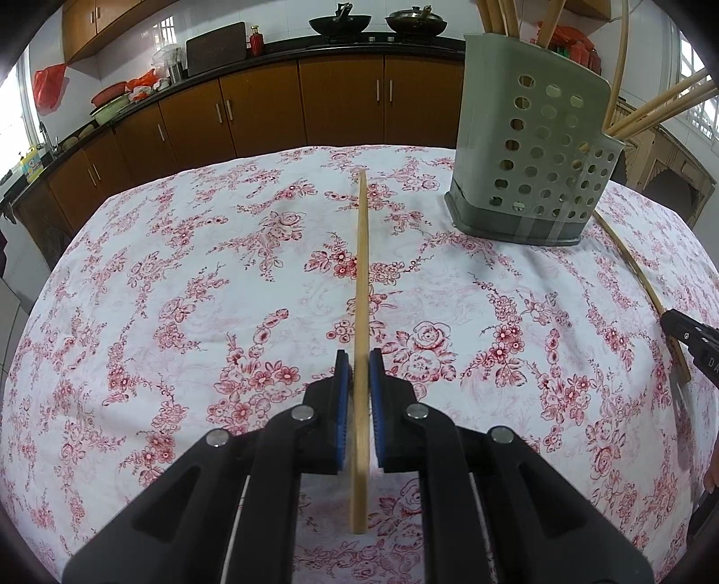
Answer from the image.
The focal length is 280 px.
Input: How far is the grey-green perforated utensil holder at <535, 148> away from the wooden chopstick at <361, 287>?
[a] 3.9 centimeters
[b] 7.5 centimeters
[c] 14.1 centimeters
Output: c
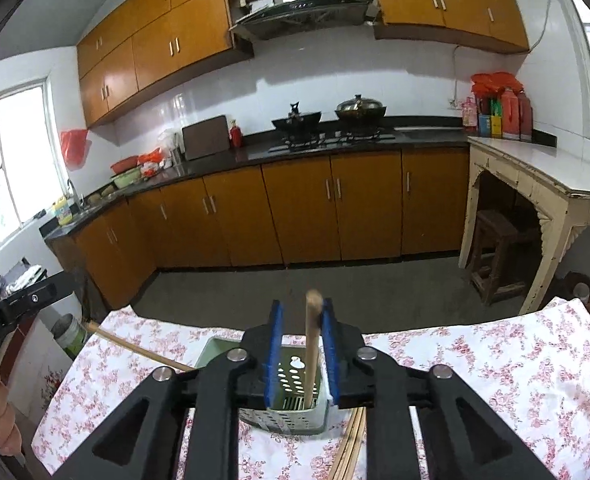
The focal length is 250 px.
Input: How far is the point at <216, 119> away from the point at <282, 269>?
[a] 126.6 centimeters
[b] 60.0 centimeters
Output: a
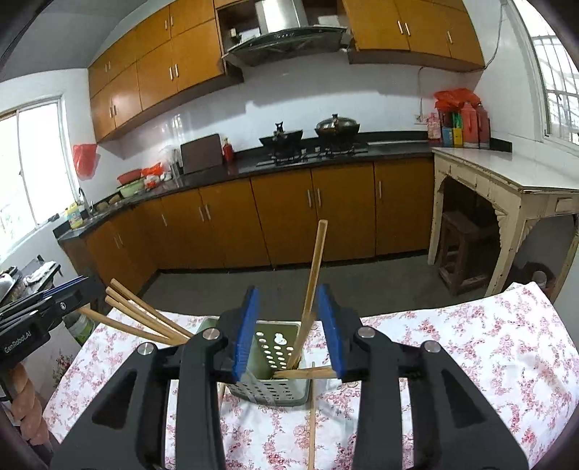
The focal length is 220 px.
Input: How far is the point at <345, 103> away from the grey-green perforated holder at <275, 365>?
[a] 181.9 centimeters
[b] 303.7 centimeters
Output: a
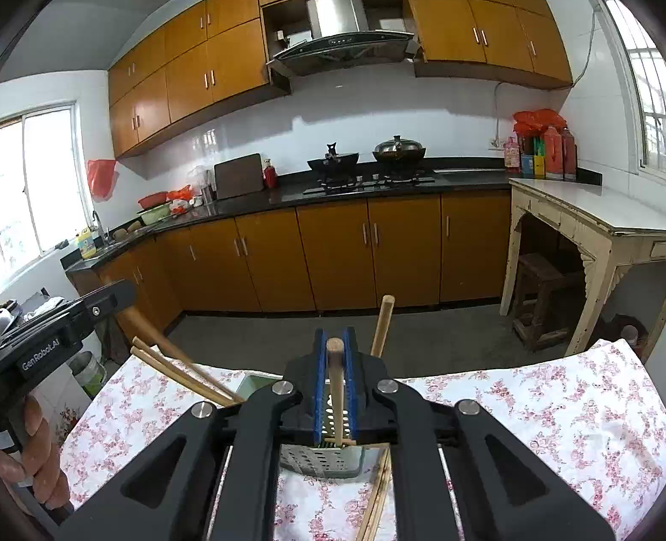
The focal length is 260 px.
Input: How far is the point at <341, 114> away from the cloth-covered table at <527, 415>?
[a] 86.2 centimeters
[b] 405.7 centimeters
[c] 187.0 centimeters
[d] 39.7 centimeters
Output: c
